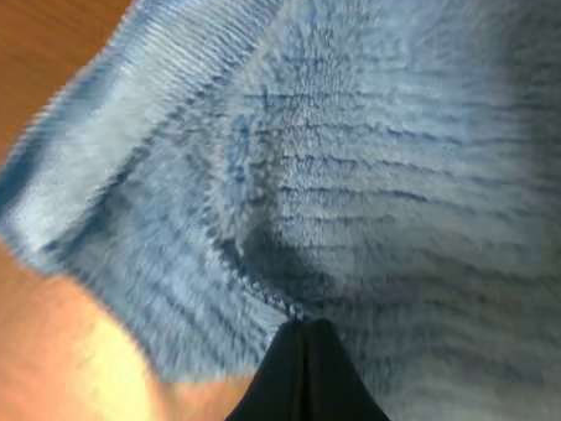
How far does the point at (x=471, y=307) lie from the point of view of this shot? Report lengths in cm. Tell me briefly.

11.5 centimeters from the camera.

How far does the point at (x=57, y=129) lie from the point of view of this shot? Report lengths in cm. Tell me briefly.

13.3 centimeters from the camera.

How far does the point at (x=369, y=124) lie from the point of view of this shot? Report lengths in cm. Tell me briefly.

11.9 centimeters from the camera.

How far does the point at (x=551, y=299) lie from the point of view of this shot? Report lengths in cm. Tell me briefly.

11.1 centimeters from the camera.

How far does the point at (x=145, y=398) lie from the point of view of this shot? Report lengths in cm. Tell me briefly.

13.2 centimeters from the camera.

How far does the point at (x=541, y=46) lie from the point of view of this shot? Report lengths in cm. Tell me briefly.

11.0 centimeters from the camera.

